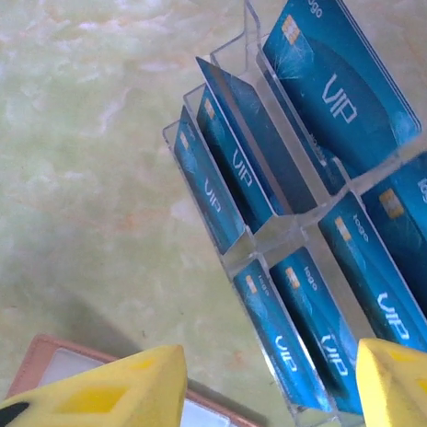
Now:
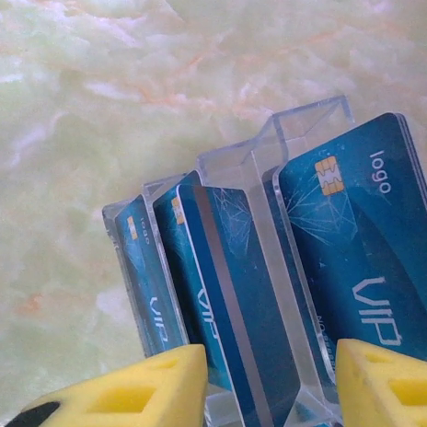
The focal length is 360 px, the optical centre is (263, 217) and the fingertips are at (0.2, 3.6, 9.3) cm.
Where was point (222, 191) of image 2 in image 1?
[232, 78]
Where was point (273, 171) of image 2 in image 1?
[261, 50]
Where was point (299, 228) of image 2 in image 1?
[284, 79]
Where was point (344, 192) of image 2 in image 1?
[301, 33]
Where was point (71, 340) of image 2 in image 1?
[158, 242]
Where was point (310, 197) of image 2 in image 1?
[285, 52]
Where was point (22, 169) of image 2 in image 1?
[108, 132]
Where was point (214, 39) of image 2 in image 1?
[222, 11]
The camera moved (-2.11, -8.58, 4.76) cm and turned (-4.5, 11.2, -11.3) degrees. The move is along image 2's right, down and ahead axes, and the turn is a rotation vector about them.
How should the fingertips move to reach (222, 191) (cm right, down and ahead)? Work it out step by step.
In image 1: (232, 78)
Lens distortion: small
Corrected for the turn = (232, 78) rotated by (4.5, -11.2, 11.3) degrees = (190, 29)
Parallax in y = 29 − 191 = -162 px
Pixels from centre = 29 − 217 = -188 px
Depth = (focal length × move down − pixels from centre × move ahead) ÷ parallax = (360 × (-8.58) − (-188) × 4.76) ÷ (-162) = (-3088.8 − (-894.88)) ÷ (-162) = -2193.92 ÷ (-162) = 13.5 cm
Right of the camera = (x − centre x) × depth ÷ focal length = (222 − 263) × 13.5 ÷ 360 = -1.5 cm
Down from the camera = (y − centre y) × depth ÷ focal length = (191 − 217) × 13.5 ÷ 360 = -1.0 cm
Offset = (right, down, depth) − fingertips = (-1.5, -1.0, 13.5) − (0.2, 3.6, 9.3) = (-1.7, -4.6, 4.2) cm
Between the fingers? no
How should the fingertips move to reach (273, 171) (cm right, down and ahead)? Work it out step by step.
In image 1: (261, 50)
Lens distortion: small
Corrected for the turn = (261, 50) rotated by (4.5, -11.2, 11.3) degrees = (226, 8)
Parallax in y = 8 − 171 = -163 px
Pixels from centre = 8 − 217 = -209 px
Depth = (focal length × move down − pixels from centre × move ahead) ÷ parallax = (360 × (-8.58) − (-209) × 4.76) ÷ (-163) = (-3088.8 − (-994.84)) ÷ (-163) = -2093.96 ÷ (-163) = 12.8 cm
Right of the camera = (x − centre x) × depth ÷ focal length = (273 − 263) × 12.8 ÷ 360 = 0.4 cm
Down from the camera = (y − centre y) × depth ÷ focal length = (171 − 217) × 12.8 ÷ 360 = -1.6 cm
Offset = (right, down, depth) − fingertips = (0.4, -1.6, 12.8) − (0.2, 3.6, 9.3) = (0.2, -5.2, 3.5) cm
Between the fingers? no
